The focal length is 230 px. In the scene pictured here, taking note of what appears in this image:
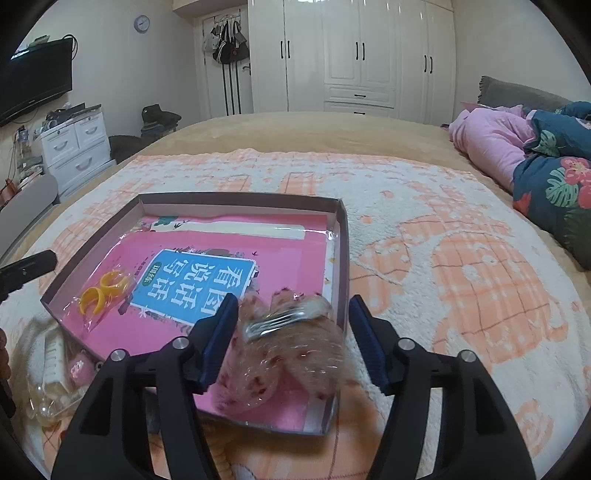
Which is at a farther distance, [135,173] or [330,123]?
[330,123]

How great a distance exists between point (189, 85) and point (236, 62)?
0.715 m

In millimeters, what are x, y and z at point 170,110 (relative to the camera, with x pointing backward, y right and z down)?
(-2132, -1504, -1631)

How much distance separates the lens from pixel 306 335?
119mm

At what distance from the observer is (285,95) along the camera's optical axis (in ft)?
7.006

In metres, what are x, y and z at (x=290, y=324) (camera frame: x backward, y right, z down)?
(-0.126, -0.002, 0.047)

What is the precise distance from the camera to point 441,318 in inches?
6.20

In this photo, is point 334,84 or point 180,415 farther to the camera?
point 334,84

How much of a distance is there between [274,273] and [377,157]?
16.93 inches

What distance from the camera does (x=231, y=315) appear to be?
0.326 feet

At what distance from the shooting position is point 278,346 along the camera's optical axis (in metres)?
0.116

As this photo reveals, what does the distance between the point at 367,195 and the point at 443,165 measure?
0.395 metres

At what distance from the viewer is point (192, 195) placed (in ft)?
0.922

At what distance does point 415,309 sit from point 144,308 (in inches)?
9.64

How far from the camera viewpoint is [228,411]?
4.11 inches

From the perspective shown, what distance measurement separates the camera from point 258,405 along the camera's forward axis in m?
0.107

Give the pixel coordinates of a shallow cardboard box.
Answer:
(341, 236)

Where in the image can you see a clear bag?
(291, 343)
